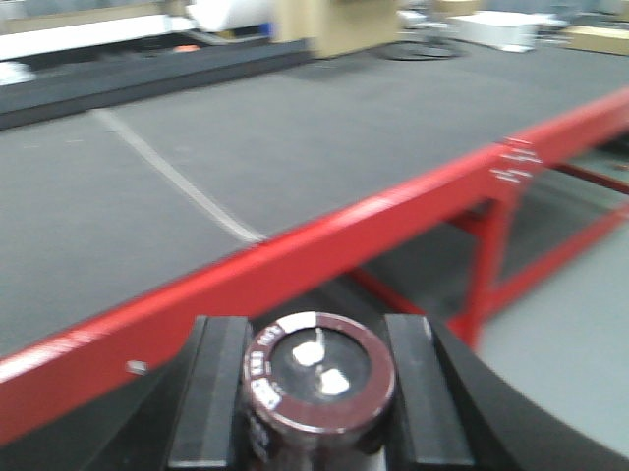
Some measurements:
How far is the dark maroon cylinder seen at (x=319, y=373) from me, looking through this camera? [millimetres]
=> Roughly 97 mm.
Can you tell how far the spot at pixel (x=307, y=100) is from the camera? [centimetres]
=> The camera is 133.3 cm from the spot at pixel (x=307, y=100).
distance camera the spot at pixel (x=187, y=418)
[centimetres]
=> The camera is 8.2 cm from the spot at pixel (x=187, y=418).
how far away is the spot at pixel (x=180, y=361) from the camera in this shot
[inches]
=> Maybe 3.9 in.
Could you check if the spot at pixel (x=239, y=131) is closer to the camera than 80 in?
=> Yes
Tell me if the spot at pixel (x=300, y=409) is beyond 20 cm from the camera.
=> No
